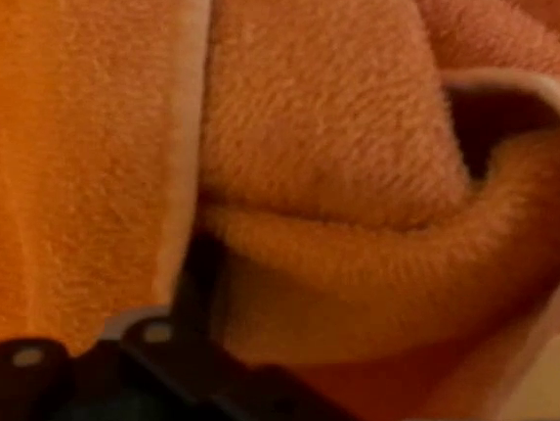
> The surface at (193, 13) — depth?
About 13.2cm.
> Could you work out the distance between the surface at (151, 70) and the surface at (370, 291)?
I get 5.9cm.
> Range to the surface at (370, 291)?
The camera is 13.9cm from the surface at (370, 291).
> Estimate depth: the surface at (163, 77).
I'd say 13.5cm.
